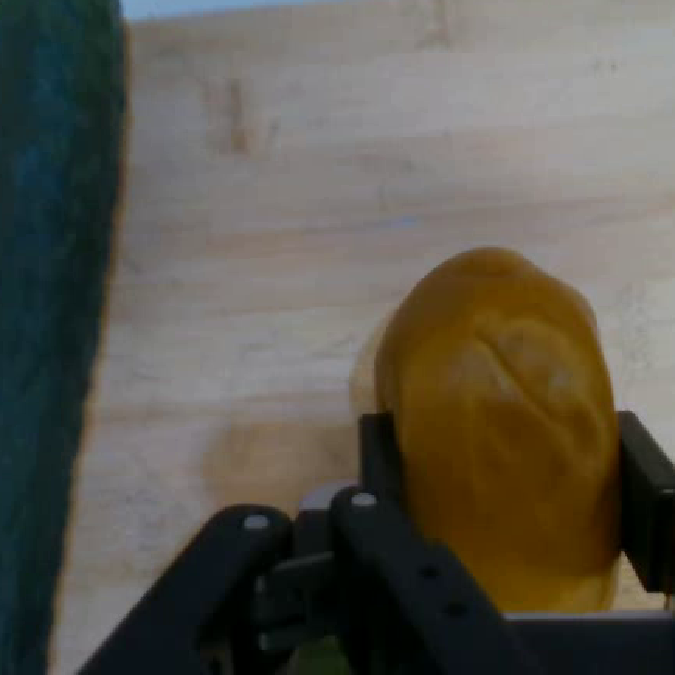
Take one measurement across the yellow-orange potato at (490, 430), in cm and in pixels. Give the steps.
Real size: about 3.9 cm
Opposite edges: (395, 432), (618, 429)
Size in pixels = sqrt((618 - 395)^2 + (432 - 429)^2) = 223 px
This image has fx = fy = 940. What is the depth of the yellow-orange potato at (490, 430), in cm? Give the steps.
Depth = focal length * real size / size in pixels = 940 * 3.9 / 223 = 16.4 cm
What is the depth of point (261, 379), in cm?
27.7
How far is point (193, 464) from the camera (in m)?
0.275
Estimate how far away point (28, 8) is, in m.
0.251
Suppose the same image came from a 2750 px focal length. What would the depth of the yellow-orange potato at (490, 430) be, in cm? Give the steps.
Depth = focal length * real size / size in pixels = 2750 * 3.9 / 223 = 48.1 cm
